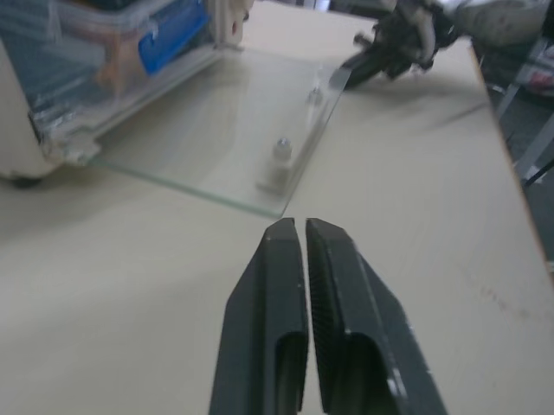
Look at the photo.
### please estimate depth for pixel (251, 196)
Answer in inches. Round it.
Around 9 inches.

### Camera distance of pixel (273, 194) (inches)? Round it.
Around 9 inches.

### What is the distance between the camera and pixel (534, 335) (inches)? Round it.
Around 7 inches.

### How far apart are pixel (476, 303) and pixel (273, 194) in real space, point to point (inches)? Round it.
Around 5 inches.

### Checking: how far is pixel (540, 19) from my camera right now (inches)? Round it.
Around 14 inches.

